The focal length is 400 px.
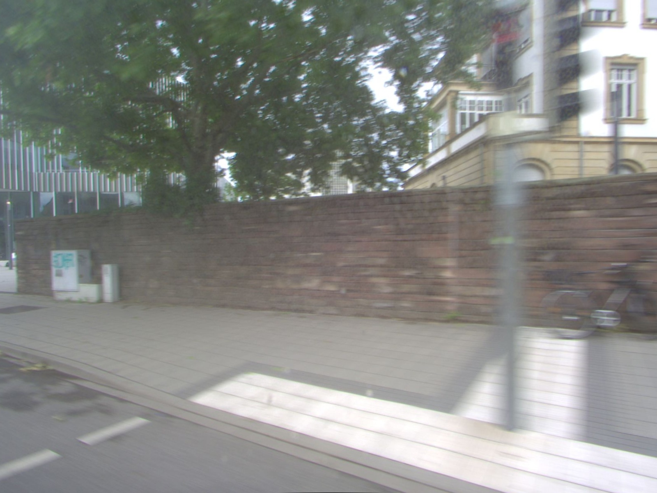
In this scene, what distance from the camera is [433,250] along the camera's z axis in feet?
23.4

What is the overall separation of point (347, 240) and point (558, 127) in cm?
511

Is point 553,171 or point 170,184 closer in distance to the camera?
point 170,184

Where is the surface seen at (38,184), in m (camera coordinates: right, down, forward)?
(-34.54, -7.07, 48.34)

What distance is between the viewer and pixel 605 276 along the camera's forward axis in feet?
19.8

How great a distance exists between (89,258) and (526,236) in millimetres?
11424

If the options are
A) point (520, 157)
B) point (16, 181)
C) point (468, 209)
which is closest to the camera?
point (520, 157)

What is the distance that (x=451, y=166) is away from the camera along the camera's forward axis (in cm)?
2291

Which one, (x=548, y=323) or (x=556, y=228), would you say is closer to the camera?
(x=548, y=323)

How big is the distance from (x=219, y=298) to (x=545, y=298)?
21.8 ft

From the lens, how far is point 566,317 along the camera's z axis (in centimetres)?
614

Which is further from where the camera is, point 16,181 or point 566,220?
point 16,181

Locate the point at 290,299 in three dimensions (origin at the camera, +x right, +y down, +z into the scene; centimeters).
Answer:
(-78, 106, 836)

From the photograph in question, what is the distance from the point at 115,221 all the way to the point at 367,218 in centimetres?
718

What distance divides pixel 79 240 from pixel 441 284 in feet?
33.6

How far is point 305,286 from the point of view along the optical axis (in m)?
8.27

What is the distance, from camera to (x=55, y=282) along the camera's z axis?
1134 cm

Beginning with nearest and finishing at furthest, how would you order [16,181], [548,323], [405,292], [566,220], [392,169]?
[548,323]
[566,220]
[405,292]
[392,169]
[16,181]

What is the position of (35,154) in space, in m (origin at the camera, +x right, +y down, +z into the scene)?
(-34.87, -10.53, 48.28)

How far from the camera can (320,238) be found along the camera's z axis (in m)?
8.12

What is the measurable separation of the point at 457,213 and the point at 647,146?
1807 centimetres

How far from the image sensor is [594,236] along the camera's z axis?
609cm

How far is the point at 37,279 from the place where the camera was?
41.3 ft
